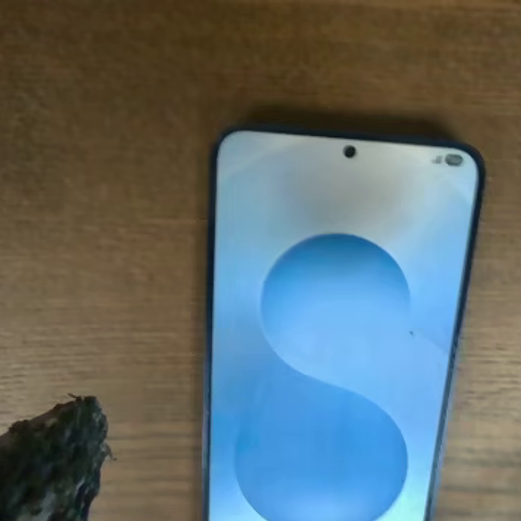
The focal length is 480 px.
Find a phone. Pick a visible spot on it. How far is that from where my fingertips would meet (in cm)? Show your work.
Where the fingertips would meet: pixel (326, 432), depth ≈ 9.5 cm
Phone: pixel (346, 211), depth ≈ 13.3 cm
Forward = object depth - fingertip depth = 13.3 - 9.5 = 3.8 cm
Right of the fingertips ≈ 0.5 cm
Down from the fingertips ≈ -4.8 cm
Total distance = √(forward² + right² + down²) = √(3.8² + 0.5² + (-4.8)²) = 6.1 cm
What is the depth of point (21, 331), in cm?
14.8
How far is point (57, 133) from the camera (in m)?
0.135
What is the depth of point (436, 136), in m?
0.139
